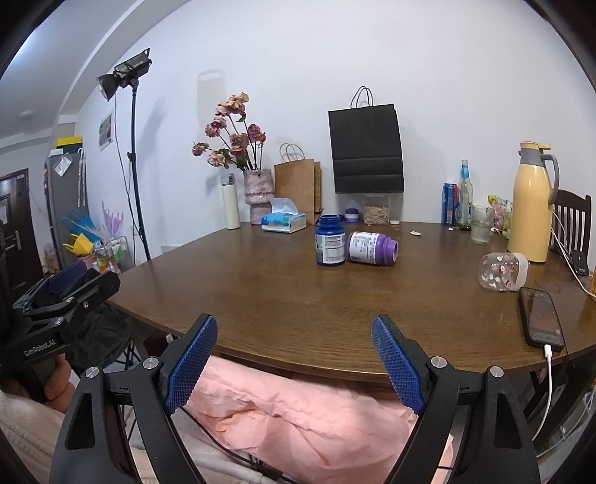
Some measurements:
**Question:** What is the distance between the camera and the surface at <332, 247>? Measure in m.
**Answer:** Roughly 0.449 m.

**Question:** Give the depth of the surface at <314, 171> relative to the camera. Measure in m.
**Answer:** Roughly 0.861 m.

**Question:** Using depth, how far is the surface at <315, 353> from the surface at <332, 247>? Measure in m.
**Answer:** Roughly 0.253 m.

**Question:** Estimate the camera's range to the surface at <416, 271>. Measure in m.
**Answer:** Roughly 0.399 m.

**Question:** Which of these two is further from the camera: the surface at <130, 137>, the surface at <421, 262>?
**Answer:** The surface at <130, 137>.

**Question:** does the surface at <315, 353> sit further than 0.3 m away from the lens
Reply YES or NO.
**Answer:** NO.

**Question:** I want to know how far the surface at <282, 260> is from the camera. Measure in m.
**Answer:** Roughly 0.523 m.

